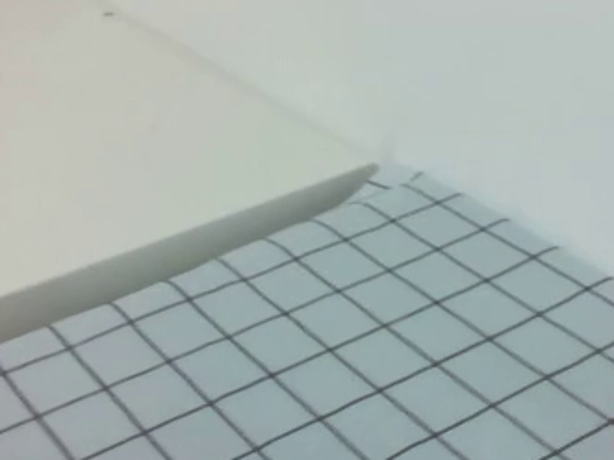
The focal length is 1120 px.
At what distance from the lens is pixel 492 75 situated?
71.1 centimetres

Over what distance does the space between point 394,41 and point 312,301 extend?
0.21m

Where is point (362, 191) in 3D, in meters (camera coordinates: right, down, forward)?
(0.040, -0.027, 0.801)

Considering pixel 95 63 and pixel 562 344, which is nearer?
pixel 562 344

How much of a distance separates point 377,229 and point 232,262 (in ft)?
0.33

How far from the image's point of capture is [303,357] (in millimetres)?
628

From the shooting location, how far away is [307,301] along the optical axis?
676 mm

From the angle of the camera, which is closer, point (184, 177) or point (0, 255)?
point (0, 255)

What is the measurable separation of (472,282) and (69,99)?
440mm

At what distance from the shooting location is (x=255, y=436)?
57.2 centimetres

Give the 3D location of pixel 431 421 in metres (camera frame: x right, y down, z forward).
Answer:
(0.064, 0.100, 0.573)

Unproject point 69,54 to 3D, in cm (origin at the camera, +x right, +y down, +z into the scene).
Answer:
(-21.6, -15.9, 105.4)

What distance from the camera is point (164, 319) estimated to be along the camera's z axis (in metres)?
0.67

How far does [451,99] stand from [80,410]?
32.4 centimetres

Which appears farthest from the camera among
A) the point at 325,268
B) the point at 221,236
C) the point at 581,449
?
the point at 221,236

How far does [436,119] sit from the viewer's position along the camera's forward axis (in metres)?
0.78

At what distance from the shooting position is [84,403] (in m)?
0.60

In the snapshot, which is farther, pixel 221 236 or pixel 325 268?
pixel 221 236

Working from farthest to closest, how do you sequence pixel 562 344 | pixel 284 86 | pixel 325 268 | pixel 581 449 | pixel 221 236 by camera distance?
pixel 284 86 > pixel 221 236 > pixel 325 268 > pixel 562 344 > pixel 581 449

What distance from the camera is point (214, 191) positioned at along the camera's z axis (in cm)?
82.0

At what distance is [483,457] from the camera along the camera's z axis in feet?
1.79

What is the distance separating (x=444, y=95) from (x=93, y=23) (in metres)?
0.48

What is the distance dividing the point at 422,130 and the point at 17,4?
1.820 ft
